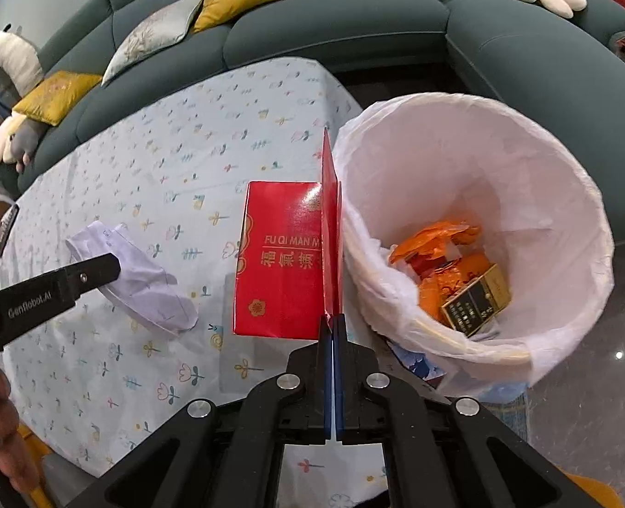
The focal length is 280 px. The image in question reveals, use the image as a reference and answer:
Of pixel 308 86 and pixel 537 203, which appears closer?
pixel 537 203

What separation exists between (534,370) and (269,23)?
961mm

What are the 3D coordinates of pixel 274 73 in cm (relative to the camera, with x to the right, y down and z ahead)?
(-6.1, -27.1, 36.6)

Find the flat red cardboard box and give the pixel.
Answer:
(281, 267)

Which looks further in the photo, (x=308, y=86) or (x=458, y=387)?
(x=308, y=86)

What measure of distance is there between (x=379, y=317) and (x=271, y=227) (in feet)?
0.296

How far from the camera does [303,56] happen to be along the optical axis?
27.70 inches

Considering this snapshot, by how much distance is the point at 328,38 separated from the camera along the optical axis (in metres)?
0.651

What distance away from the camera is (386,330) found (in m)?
0.177

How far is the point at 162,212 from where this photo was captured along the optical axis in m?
0.279

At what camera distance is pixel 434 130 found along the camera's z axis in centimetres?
26.1

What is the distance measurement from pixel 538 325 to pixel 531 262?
0.106 m

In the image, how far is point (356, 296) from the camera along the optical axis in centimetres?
19.8

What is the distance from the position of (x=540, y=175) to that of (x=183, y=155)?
0.416 meters

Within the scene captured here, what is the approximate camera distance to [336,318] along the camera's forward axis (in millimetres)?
112

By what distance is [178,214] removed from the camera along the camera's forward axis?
0.889ft

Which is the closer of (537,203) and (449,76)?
(537,203)

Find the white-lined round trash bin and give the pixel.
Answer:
(557,166)

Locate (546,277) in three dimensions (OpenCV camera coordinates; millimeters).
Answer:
(249, 26, 229)
